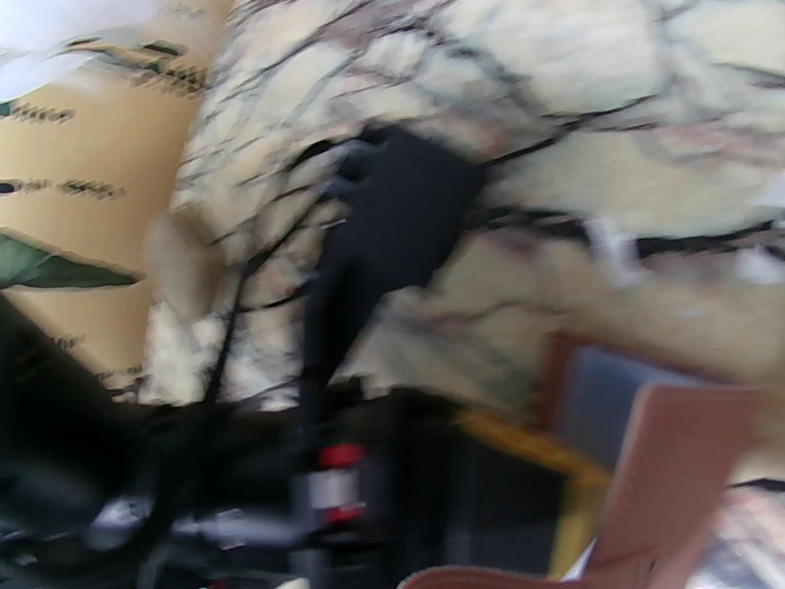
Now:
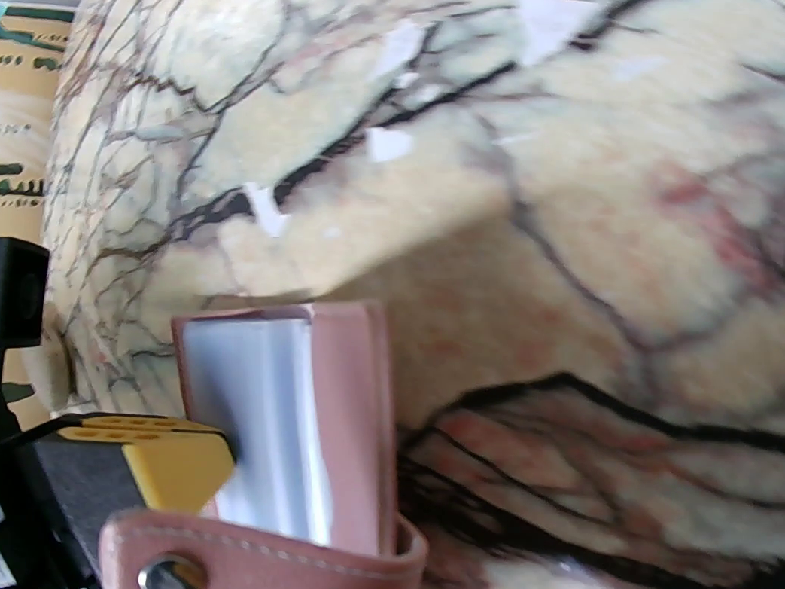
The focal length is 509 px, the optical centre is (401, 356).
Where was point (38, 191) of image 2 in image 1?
[199, 80]
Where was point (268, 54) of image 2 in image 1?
[637, 105]
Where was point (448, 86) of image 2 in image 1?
out of view
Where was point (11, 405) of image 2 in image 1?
[108, 289]
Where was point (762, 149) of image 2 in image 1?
out of view
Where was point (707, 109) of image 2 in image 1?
out of view
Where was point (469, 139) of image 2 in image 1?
out of view
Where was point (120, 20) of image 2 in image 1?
out of view
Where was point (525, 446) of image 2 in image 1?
[782, 525]
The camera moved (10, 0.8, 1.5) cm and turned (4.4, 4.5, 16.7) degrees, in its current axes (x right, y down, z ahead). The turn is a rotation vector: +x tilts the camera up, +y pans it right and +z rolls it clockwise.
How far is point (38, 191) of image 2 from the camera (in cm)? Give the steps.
Same point in image 1: (199, 80)
Lens distortion: too large to triangulate
Estimated depth ≈ 51.0 cm
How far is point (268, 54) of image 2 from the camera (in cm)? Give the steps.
Same point in image 1: (637, 105)
Lens distortion: too large to triangulate
Estimated depth ≈ 16.0 cm
